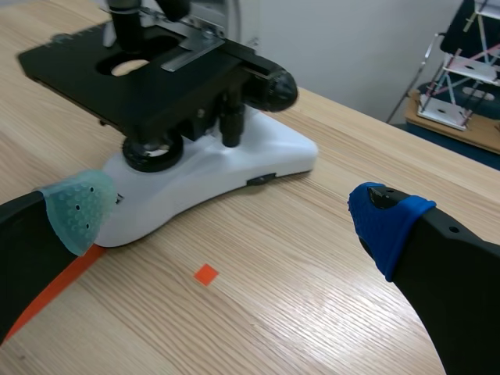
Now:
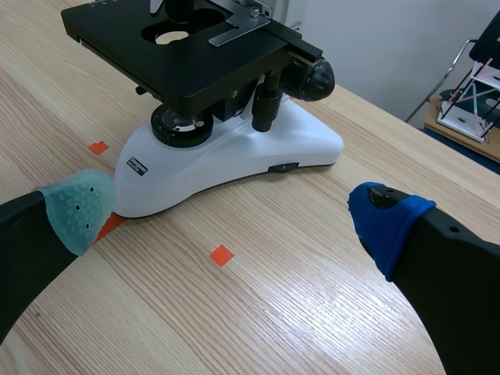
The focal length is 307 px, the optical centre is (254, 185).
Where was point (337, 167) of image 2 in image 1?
[315, 173]
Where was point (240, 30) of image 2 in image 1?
[194, 53]
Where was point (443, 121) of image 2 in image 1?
[423, 114]
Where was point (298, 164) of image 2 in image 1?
[275, 174]
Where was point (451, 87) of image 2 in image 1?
[427, 80]
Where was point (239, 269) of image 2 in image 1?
[225, 286]
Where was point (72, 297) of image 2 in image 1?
[57, 334]
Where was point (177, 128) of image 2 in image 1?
[148, 153]
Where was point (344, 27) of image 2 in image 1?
[317, 34]
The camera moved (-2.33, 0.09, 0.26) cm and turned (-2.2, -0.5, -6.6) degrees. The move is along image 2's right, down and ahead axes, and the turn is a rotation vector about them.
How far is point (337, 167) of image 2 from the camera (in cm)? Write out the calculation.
Same point in image 1: (315, 173)
Lens distortion: small
With the camera's turn undone = (315, 173) rotated by (2.2, 0.5, 6.6) degrees = (320, 168)
Disparity in x = 320 - 337 = -17 px
Pixels from centre = 320 - 254 = 66 px
Depth = (focal length * move right - pixels from centre * move ahead) / disparity = (307 * (-2.33) - 66 * 0.26) / (-17) = (-715.31 - 17.16) / (-17) = -732.47 / (-17) = 43.1 cm
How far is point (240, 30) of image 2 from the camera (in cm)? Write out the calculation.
Same point in image 1: (194, 53)
Lens distortion: small
With the camera's turn undone = (194, 53) rotated by (2.2, 0.5, 6.6) degrees = (212, 33)
Disparity in x = 212 - 240 = -28 px
Pixels from centre = 212 - 254 = -42 px
Depth = (focal length * move right - pixels from centre * move ahead) / disparity = (307 * (-2.33) - (-42) * 0.26) / (-28) = (-715.31 - (-10.92)) / (-28) = -704.39 / (-28) = 25.2 cm
